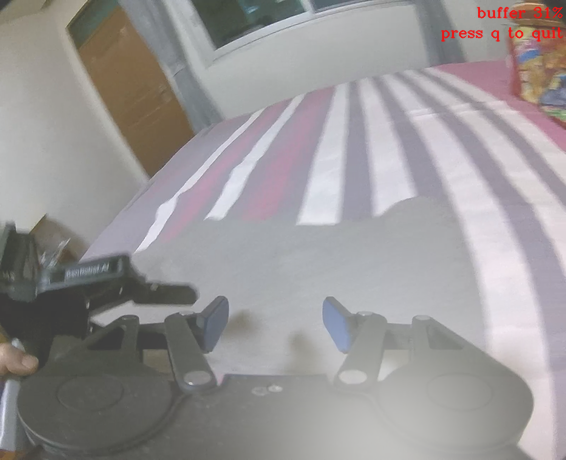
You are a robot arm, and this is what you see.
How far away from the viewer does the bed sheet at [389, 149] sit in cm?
about 39.4 cm
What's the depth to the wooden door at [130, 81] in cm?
about 174.7 cm
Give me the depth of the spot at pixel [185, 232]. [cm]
about 44.2 cm
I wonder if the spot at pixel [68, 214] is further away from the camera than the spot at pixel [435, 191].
yes
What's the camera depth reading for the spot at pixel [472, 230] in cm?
about 21.2 cm
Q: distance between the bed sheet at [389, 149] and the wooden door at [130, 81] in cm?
about 235.8 cm
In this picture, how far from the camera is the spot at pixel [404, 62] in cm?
about 134.8 cm
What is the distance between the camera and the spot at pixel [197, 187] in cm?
about 60.8 cm
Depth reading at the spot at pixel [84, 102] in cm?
about 172.2 cm
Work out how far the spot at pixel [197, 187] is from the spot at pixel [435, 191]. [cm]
about 51.2 cm
